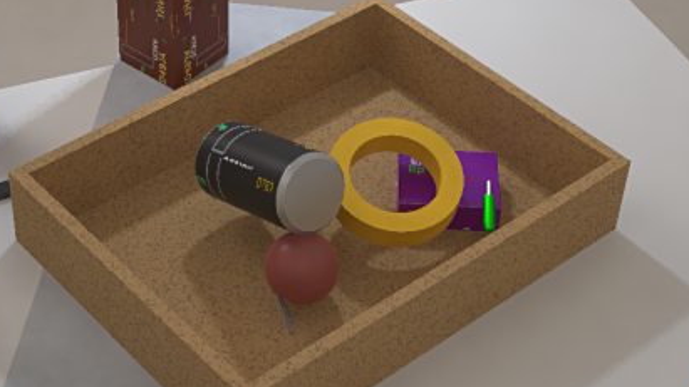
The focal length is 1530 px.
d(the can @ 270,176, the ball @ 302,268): 7 centimetres.
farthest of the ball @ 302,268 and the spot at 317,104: The spot at 317,104.
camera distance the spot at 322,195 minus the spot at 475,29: -33 centimetres.
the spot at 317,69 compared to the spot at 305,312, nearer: The spot at 305,312.
